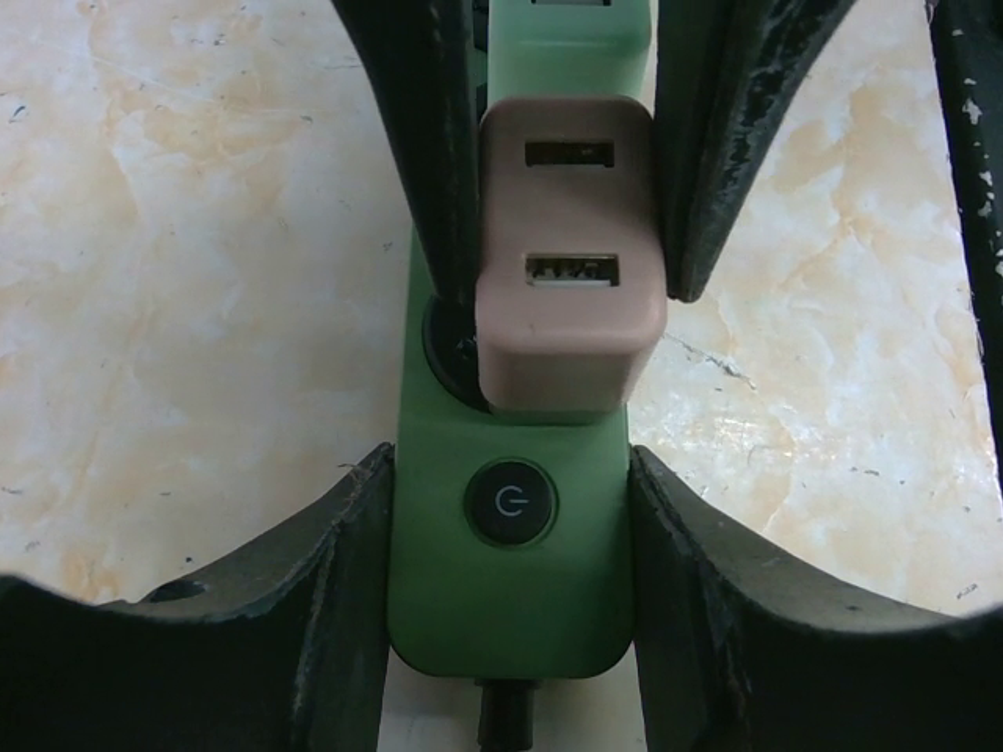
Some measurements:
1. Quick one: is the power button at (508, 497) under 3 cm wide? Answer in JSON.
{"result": true}
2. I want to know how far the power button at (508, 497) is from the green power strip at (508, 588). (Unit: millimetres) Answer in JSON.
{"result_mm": 16}
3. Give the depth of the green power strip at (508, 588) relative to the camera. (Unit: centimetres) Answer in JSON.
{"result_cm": 12.1}
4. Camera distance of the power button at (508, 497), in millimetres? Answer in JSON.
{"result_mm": 124}
